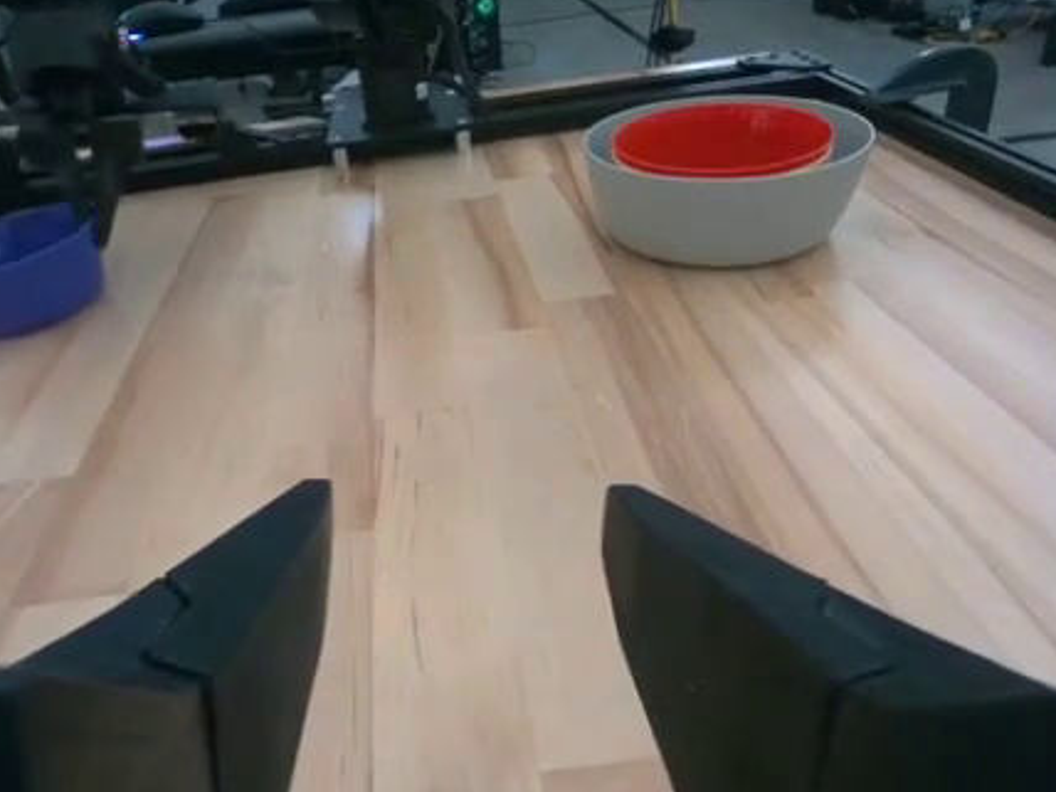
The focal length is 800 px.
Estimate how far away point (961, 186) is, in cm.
50.4
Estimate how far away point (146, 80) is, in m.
0.523
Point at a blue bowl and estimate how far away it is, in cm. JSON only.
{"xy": [11, 275], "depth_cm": 47.1}
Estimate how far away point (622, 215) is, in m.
0.464
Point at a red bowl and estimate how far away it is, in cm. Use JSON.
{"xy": [729, 139], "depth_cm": 51.0}
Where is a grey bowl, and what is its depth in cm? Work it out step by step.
Pixel: (719, 223)
Edge pixels: (590, 181), (857, 181)
Size in the image = 857 − 590 = 267 px
True size ≈ 14.0 cm
Distance from the camera = focal length × true size / size in the image = 800 × 14.0 / 267 = 41.9 cm
